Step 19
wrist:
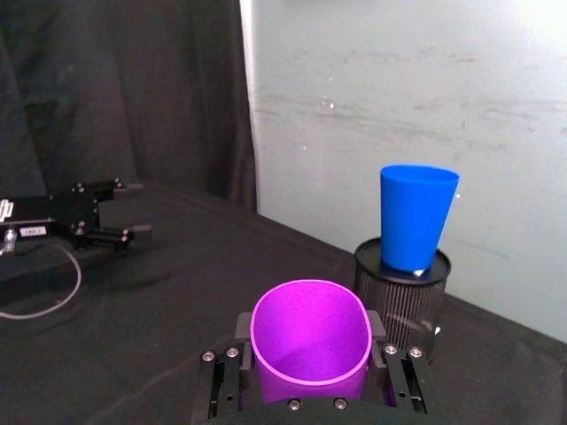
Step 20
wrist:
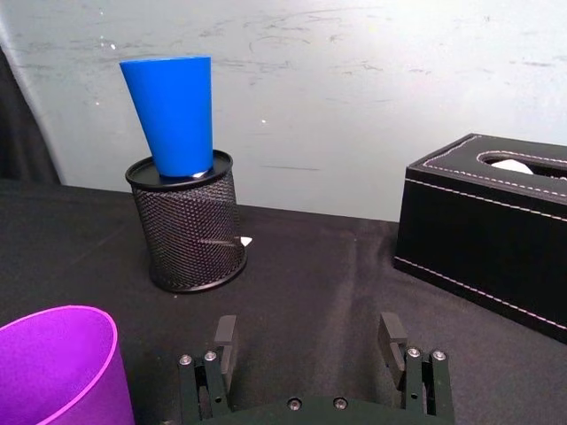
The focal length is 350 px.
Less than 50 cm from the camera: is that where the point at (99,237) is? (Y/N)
Y
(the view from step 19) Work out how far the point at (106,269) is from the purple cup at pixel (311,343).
40.1 cm
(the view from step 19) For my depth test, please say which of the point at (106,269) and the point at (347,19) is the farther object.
The point at (347,19)
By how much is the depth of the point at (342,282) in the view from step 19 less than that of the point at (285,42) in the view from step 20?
13.2 cm
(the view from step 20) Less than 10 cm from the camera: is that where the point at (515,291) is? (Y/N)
N
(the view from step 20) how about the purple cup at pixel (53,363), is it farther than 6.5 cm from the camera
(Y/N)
Y
